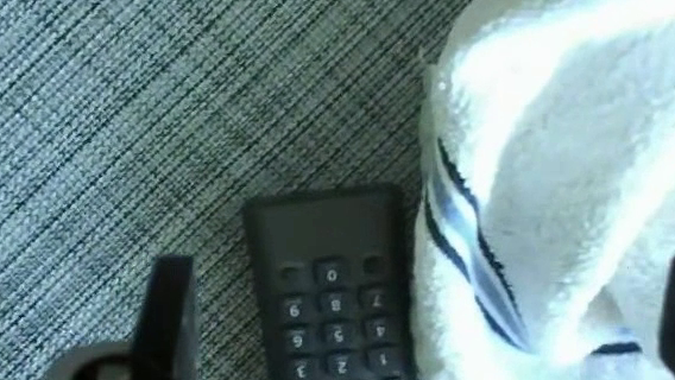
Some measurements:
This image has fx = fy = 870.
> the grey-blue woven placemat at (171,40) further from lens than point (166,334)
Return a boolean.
True
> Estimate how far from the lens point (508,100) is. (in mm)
Approximately 239 mm.
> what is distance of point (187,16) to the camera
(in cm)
Approximately 29 cm.
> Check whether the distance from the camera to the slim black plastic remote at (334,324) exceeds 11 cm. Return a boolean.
True
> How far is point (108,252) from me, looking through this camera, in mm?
Approximately 294 mm.
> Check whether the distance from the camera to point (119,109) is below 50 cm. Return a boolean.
True
